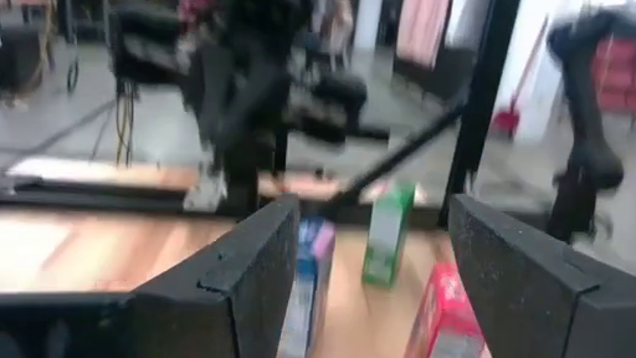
Depth comparison of the blue cereal box near x=303, y=323 and the red box near x=447, y=337: the farther is the blue cereal box.
